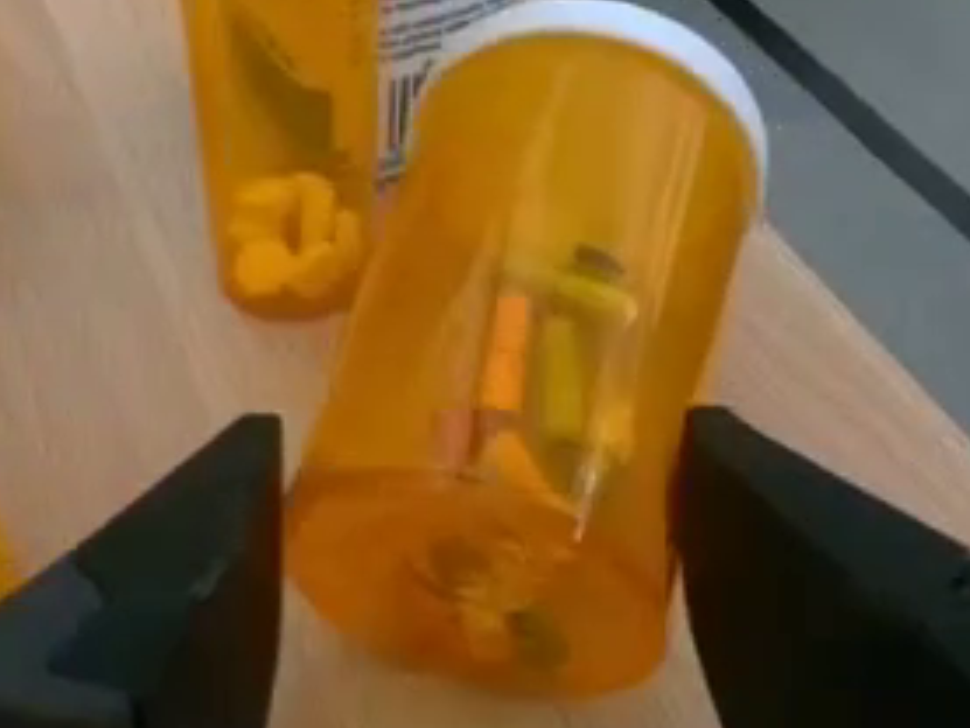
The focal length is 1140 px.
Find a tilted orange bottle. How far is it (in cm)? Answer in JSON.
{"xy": [530, 341], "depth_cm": 9.6}
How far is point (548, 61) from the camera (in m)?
0.11
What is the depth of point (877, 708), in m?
0.07
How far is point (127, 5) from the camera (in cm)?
20.5
